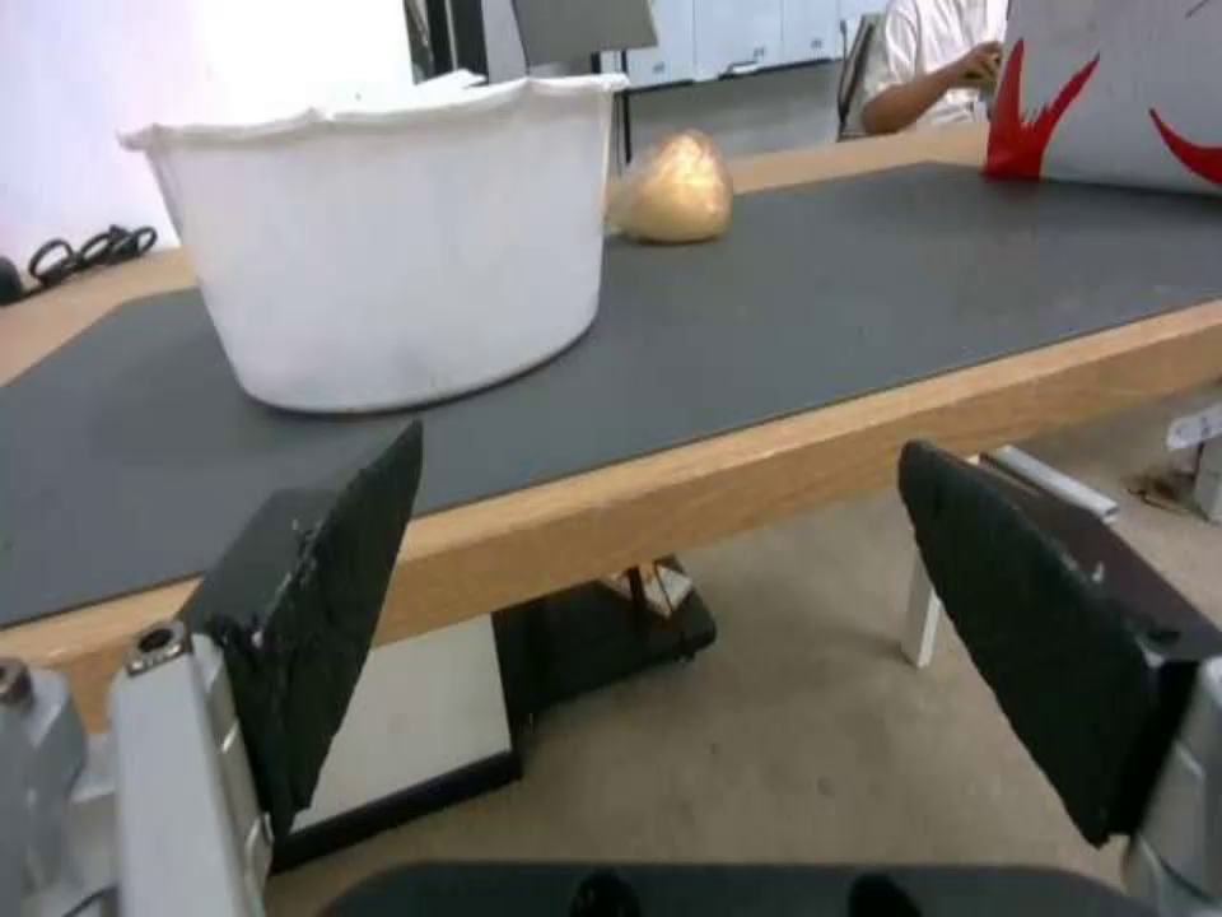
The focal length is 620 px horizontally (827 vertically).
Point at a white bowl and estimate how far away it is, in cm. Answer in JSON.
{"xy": [396, 256], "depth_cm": 25.2}
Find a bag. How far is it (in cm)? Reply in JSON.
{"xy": [1109, 93], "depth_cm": 47.1}
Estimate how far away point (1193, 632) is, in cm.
7.6
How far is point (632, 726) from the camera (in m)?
1.196
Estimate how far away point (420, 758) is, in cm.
107.5
